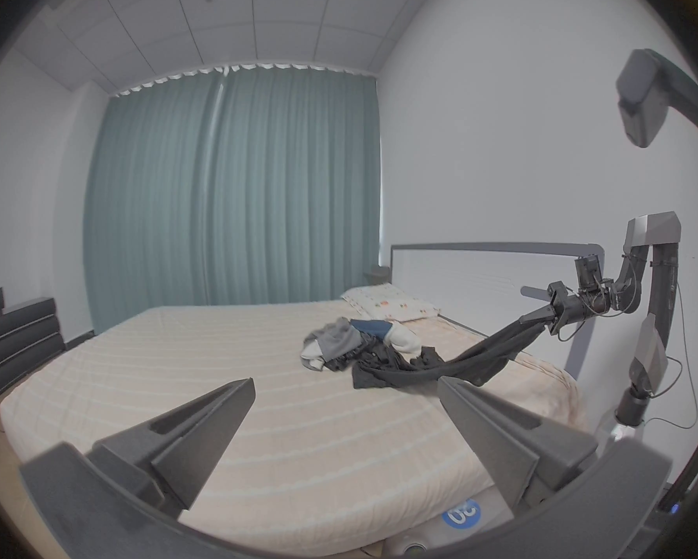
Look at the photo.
Tell me which of the spot at (286, 194) and the spot at (383, 415) is more distant from the lens. -> the spot at (286, 194)
Which is more close to camera, the spot at (275, 324) or the spot at (397, 205)? -> the spot at (275, 324)
Is the spot at (166, 226) in front of the spot at (218, 370), as seen from the camera? Reply YES or NO. -> NO
Does the spot at (197, 333) sit beyond the 10 inches mark from the camera? Reply YES or NO. -> YES
Q: distance between the spot at (397, 205) and the spot at (197, 333), in inches? Roughly is fine. -> 67 inches
